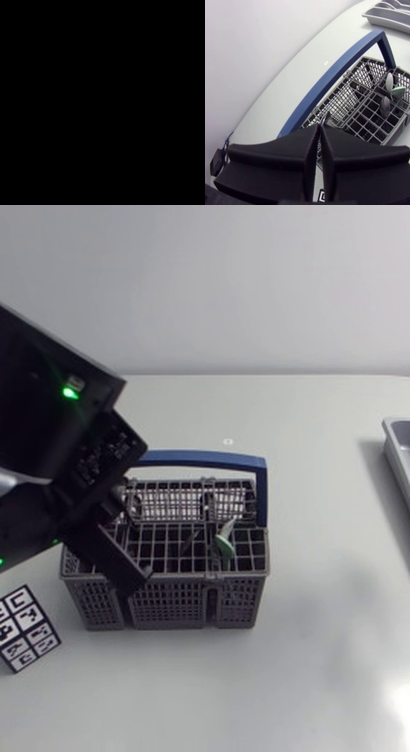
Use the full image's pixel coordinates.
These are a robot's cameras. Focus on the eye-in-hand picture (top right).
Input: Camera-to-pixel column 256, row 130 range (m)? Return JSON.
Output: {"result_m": 0.596}
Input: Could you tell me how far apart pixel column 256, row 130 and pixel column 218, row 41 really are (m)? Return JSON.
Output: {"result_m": 0.488}
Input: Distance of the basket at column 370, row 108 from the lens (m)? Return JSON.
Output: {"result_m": 0.193}
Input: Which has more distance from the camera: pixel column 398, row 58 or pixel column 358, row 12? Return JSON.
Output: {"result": "pixel column 358, row 12"}
